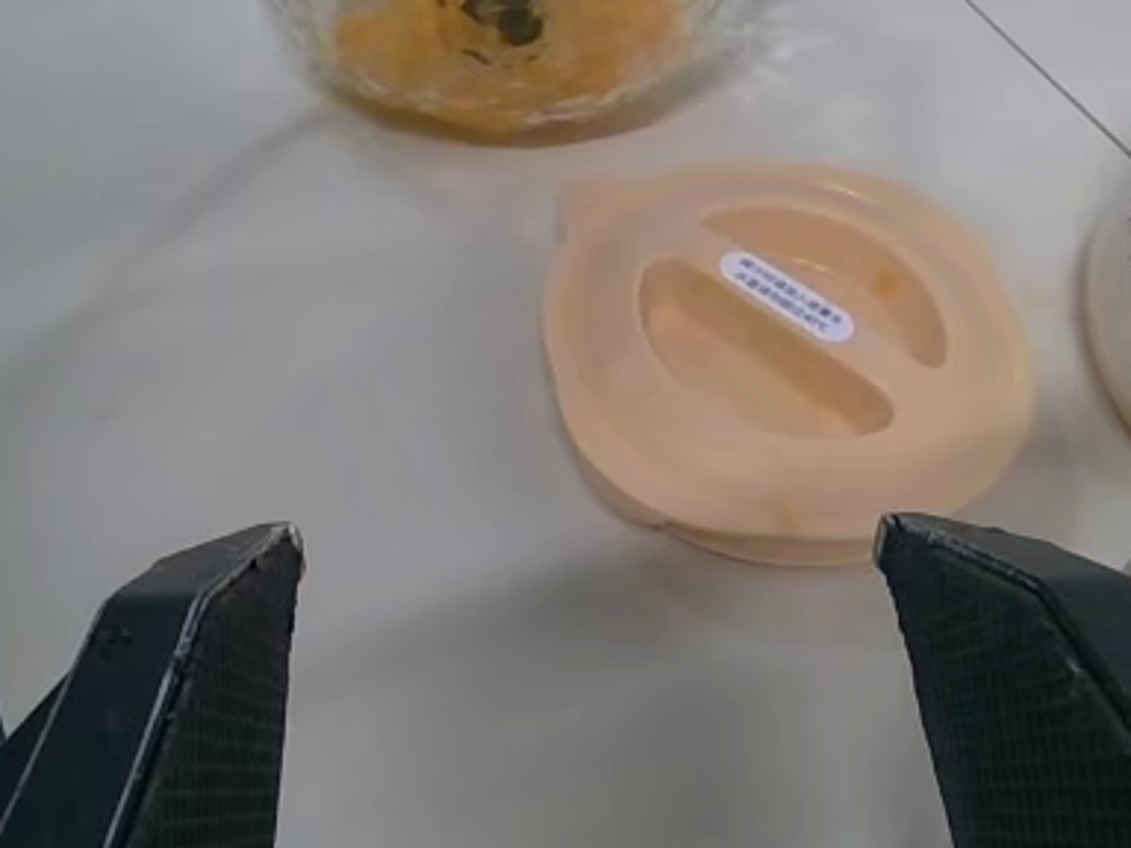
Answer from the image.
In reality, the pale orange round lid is 122 millimetres wide.
